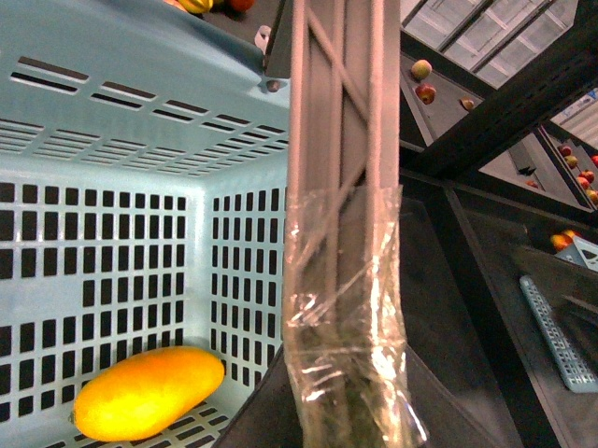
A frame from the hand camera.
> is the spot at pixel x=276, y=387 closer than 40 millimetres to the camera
No
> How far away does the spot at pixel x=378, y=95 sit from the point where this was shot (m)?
0.068 metres
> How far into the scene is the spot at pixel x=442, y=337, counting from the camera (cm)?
77.4 centimetres
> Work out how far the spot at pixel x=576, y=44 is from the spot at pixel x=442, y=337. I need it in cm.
61.7 centimetres
